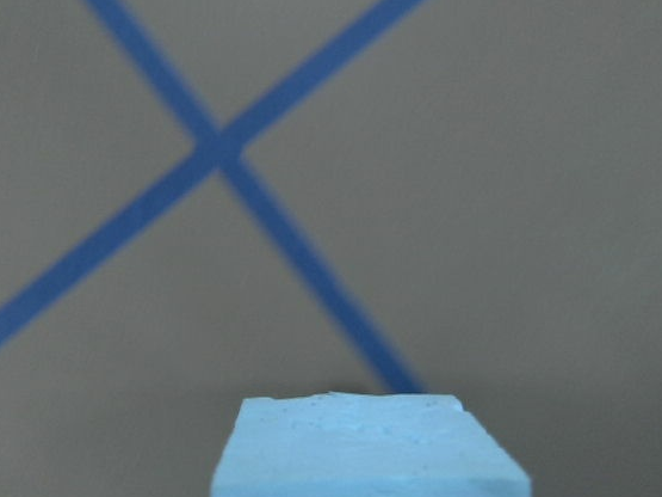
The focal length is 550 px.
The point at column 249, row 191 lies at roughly 179 mm from the camera.
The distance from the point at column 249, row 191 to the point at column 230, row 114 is 26 mm.
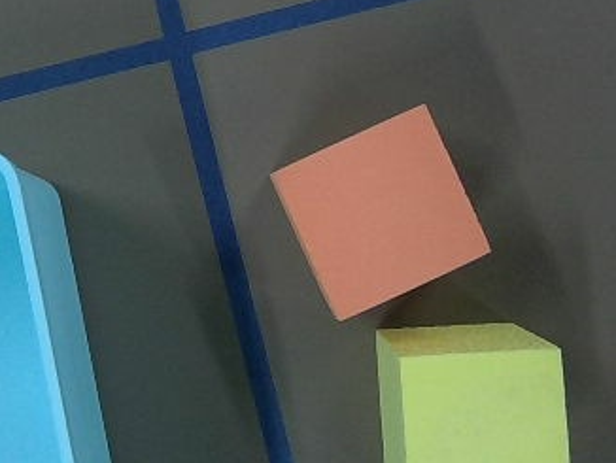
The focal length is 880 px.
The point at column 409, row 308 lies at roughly 394 mm from the camera.
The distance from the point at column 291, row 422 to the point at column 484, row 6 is 202 mm.
